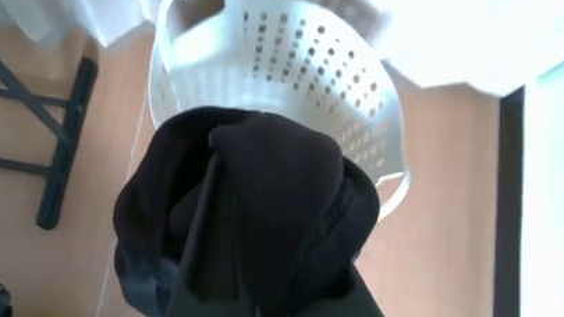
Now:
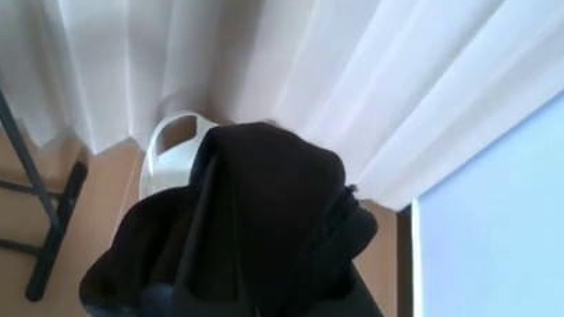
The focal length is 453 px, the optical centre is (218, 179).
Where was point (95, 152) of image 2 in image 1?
[104, 43]
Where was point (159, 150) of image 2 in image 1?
[174, 32]
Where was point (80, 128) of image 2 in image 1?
[80, 15]
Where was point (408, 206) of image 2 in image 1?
[519, 90]
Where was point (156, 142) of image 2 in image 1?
[168, 20]
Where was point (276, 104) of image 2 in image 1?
out of view
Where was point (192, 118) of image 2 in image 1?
out of view
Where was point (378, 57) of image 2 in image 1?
out of view
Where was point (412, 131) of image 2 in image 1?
out of view
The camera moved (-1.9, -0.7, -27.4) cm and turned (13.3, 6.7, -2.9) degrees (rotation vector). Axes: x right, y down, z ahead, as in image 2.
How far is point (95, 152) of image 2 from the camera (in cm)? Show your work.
In image 1: (104, 43)
Lens distortion: small
Without the rotation = (104, 43) rotated by (-13.3, -6.7, 2.9) degrees = (56, 142)
Shift in x = 56 - 95 = -39 px
Pixels from centre = 56 - 218 = -162 px
Depth = (focal length * move right - pixels from centre * move ahead) / shift = (453 * (-1.9) - (-162) * (-27.4)) / (-39) = (-860.7 - 4438.8) / (-39) = -5299.5 / (-39) = 135.9 cm
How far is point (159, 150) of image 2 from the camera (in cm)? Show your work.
In image 1: (174, 32)
Lens distortion: small
Without the rotation = (174, 32) rotated by (-13.3, -6.7, 2.9) degrees = (128, 137)
Shift in x = 128 - 159 = -31 px
Pixels from centre = 128 - 218 = -90 px
Depth = (focal length * move right - pixels from centre * move ahead) / shift = (453 * (-1.9) - (-90) * (-27.4)) / (-31) = (-860.7 - 2466) / (-31) = -3326.7 / (-31) = 107.3 cm
